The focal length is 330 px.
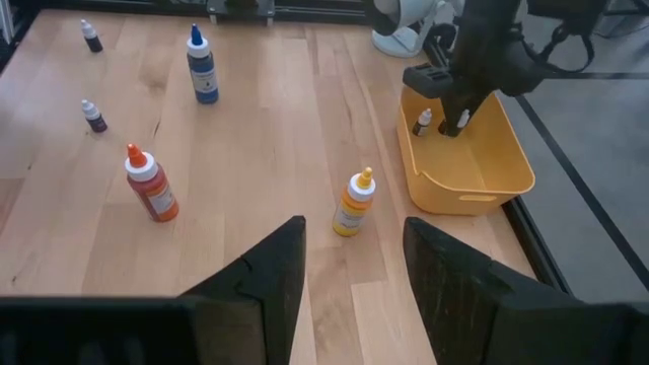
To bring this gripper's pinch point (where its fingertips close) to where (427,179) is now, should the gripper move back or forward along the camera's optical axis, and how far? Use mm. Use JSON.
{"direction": "forward", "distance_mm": 278}

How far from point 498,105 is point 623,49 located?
3.09 m

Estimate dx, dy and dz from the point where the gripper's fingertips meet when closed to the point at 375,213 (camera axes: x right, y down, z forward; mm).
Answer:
(58, 26, 325)

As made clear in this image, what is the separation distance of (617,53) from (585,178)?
154.9cm

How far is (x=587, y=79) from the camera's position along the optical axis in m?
2.25

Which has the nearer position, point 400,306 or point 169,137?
point 400,306

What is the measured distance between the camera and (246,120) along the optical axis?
1.630 feet

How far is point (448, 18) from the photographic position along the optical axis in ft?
2.15

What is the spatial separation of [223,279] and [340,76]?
55.9 cm

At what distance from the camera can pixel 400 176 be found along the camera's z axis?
0.47 metres

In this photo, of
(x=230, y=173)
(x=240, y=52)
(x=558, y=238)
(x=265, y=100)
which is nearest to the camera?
(x=230, y=173)

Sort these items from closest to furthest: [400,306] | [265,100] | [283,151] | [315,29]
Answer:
[400,306] < [283,151] < [265,100] < [315,29]

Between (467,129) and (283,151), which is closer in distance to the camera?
(283,151)

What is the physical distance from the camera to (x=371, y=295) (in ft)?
1.22

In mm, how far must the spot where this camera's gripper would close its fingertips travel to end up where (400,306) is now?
298

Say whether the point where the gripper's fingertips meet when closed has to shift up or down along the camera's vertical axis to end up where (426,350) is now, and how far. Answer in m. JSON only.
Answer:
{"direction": "down", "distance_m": 0.162}

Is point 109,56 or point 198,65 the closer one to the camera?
point 198,65

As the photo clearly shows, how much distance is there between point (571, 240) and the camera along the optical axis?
1455 mm

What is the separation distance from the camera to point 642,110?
2.12 metres

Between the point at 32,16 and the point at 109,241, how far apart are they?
482 mm

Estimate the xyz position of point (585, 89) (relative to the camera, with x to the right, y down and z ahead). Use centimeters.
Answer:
(174.7, -60.1, 217.1)

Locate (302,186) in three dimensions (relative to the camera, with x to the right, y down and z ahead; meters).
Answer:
(-0.028, 0.008, 0.443)

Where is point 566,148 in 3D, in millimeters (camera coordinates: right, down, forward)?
(1345, -173, 1807)

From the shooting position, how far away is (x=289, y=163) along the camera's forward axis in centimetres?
46.1

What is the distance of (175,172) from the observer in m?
0.43

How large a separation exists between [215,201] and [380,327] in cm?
24.5
